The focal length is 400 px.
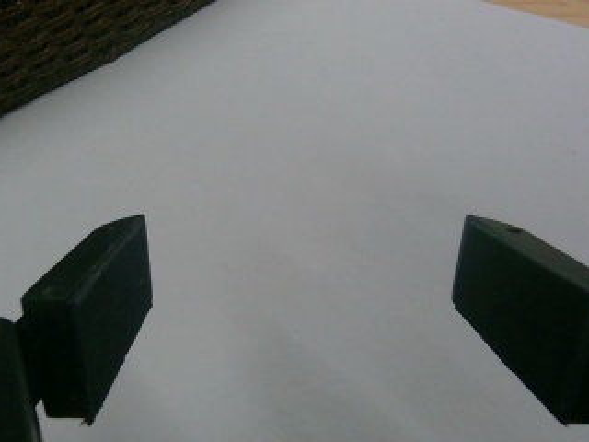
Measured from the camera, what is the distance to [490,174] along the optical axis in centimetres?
23.3

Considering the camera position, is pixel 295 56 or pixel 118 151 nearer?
pixel 118 151

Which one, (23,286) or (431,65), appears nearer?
(23,286)

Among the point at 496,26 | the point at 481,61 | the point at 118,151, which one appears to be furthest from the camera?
the point at 496,26

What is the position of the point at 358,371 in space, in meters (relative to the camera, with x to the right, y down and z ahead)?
(0.027, 0.065, 0.176)

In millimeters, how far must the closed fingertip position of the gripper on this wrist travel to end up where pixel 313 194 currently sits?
122

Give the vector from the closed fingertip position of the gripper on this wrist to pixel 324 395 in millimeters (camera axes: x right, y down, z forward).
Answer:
(12, 67, 58)

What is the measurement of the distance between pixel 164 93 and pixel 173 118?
0.034m

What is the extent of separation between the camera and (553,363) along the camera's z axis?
0.076m

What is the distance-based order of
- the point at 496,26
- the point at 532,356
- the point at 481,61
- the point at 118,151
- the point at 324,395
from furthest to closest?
the point at 496,26, the point at 481,61, the point at 118,151, the point at 324,395, the point at 532,356

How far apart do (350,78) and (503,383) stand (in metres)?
0.214

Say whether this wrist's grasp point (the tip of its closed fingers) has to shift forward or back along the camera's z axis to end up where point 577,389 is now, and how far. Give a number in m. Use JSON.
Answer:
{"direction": "back", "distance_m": 0.042}

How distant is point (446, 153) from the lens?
0.799 ft

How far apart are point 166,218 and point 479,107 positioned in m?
0.209

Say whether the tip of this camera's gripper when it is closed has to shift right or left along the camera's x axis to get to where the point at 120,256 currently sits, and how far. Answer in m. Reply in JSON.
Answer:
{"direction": "left", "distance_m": 0.036}

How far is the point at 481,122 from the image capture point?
257 mm

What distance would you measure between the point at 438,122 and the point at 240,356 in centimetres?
18.7

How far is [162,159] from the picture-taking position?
0.842 ft

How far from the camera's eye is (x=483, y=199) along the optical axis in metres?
0.223

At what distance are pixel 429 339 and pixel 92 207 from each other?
0.201 m

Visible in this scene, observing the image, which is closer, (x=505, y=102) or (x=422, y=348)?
(x=422, y=348)

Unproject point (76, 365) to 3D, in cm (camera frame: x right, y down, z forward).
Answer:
(-3.7, 2.4, 6.4)

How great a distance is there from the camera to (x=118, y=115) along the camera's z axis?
0.940ft

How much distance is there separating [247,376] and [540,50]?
29.8 centimetres

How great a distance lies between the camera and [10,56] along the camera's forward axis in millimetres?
275

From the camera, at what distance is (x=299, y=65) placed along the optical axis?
0.305 m

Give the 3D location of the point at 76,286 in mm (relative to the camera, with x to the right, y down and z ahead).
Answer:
(-37, 11, 65)
